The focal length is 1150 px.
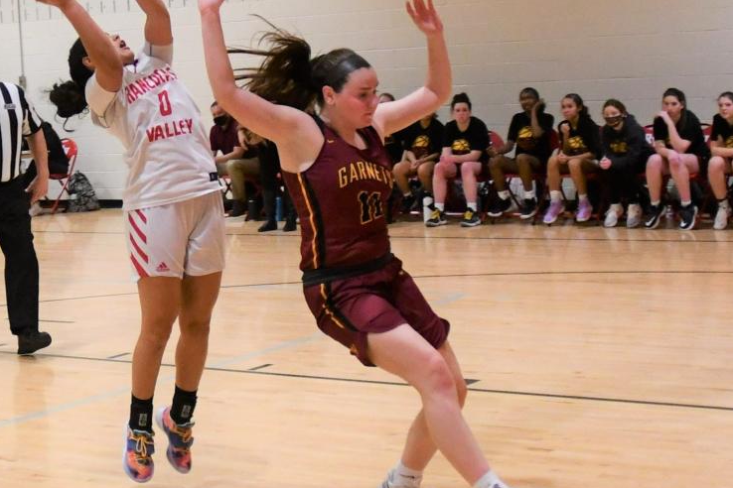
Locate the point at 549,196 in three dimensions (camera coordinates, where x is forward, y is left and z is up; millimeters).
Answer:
(11874, -1885, 487)

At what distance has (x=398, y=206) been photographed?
12.6 metres

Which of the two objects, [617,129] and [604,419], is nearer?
[604,419]

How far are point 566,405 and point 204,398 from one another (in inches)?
63.8

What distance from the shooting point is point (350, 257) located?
346 centimetres

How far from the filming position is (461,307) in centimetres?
728

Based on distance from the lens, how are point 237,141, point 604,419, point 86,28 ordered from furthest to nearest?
point 237,141 > point 604,419 > point 86,28

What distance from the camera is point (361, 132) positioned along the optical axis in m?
3.63

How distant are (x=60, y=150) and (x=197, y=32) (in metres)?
2.28

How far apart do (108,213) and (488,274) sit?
7.47 metres

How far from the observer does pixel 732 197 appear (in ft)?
36.0

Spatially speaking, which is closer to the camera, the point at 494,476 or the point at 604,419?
the point at 494,476

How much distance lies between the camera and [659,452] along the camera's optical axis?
4142mm

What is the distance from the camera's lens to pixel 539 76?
1249 centimetres

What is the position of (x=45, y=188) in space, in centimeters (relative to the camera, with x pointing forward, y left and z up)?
(655, 185, 32)

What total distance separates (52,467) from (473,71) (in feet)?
30.5

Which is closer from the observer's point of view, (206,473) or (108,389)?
(206,473)

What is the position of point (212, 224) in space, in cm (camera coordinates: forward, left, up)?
(409, 55, 7)

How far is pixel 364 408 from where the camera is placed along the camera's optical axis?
4939 millimetres

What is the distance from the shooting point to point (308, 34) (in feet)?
44.6

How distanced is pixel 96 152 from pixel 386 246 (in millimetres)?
12328

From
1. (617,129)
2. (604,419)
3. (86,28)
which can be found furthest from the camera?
(617,129)

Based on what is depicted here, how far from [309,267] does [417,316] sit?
365 millimetres
